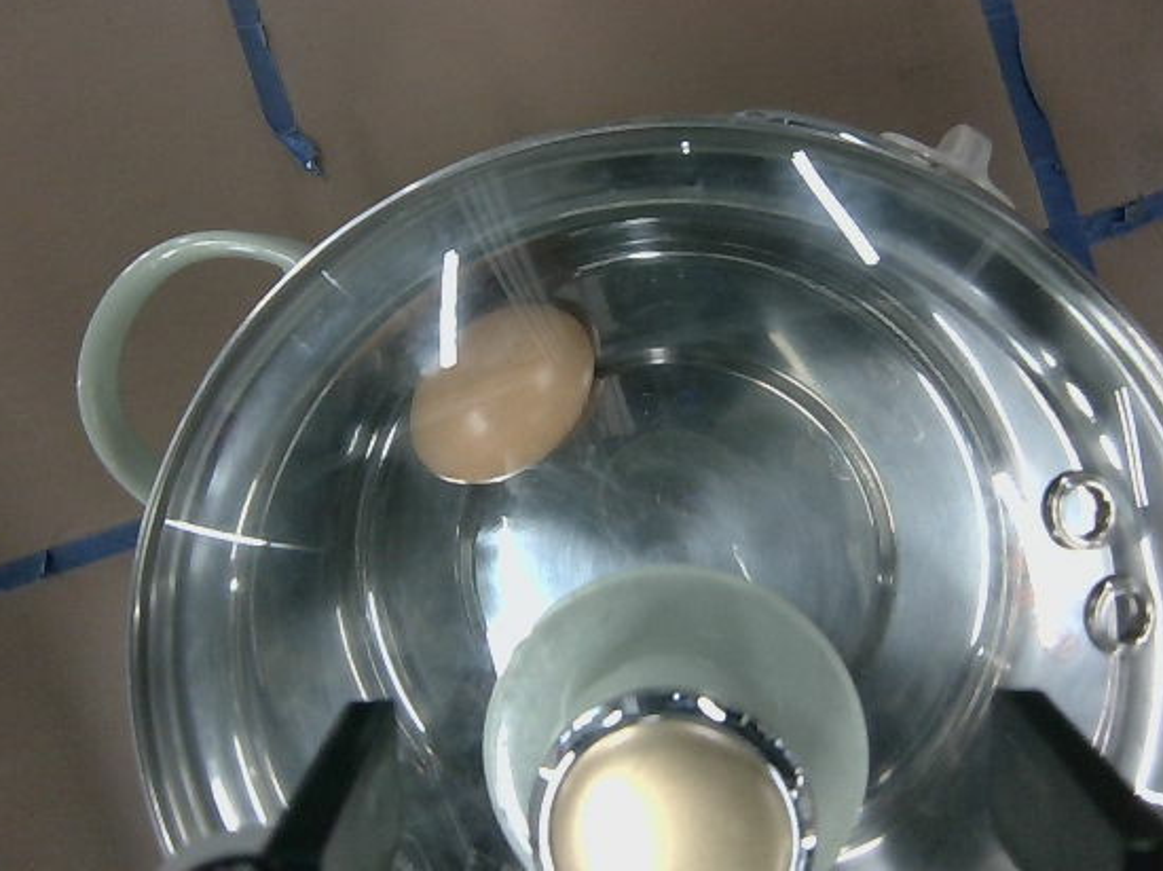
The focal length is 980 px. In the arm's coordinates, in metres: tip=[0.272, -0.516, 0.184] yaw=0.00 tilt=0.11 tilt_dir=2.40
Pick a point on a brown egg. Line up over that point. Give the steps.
Brown egg: pixel (489, 415)
Going straight down, the gripper lands at: (688, 707)
Gap right in the picture ≈ -0.055 m
Gap up in the picture ≈ 0.043 m
Picture right, in the arm's axes = (cos(yaw), sin(yaw)) = (cos(0.00), sin(0.00)) = (1.000, 0.000)
Picture up, in the arm's axes = (-sin(yaw), cos(yaw)) = (0.000, 1.000)
Move = gap right · picture right + gap up · picture up = -0.055 · (1.000, 0.000) + 0.043 · (0.000, 1.000) = (-0.055, 0.043) m
New position = tip + move = (0.272, -0.516) + (-0.055, 0.043) = (0.217, -0.473) m
Distance to move = √((-0.055)² + 0.043²) = 0.070 m
Already lined up (within 0.02 m)? 0.070 ≥ 0.02, so no
